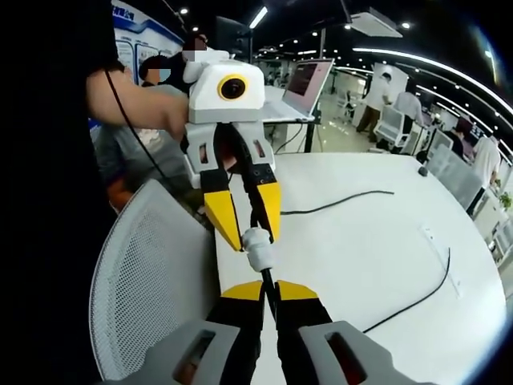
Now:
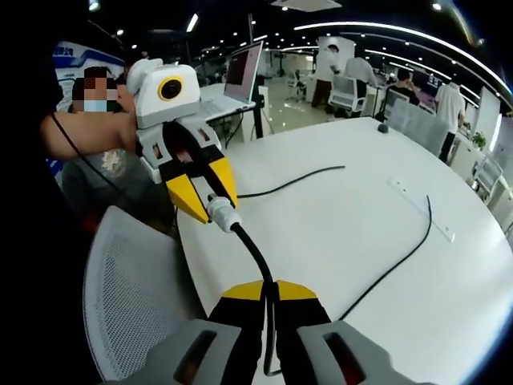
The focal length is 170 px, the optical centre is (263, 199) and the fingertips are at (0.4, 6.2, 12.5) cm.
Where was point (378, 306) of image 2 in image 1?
[383, 340]
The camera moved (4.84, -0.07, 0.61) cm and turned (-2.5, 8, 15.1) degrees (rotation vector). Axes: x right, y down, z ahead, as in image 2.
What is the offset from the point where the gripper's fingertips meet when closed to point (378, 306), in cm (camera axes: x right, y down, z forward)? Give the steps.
Match in image 1: (383, 340)
Lens distortion: too large to triangulate
Estimated depth ~ 19.9 cm
Right of the camera ~ 20.0 cm
Down from the camera ~ 18.7 cm
Offset = (right, down, depth) - fingertips = (20.0, 18.7, 19.9) - (0.4, 6.2, 12.5) = (19.6, 12.5, 7.4) cm
Is that point where the fingertips would close? no
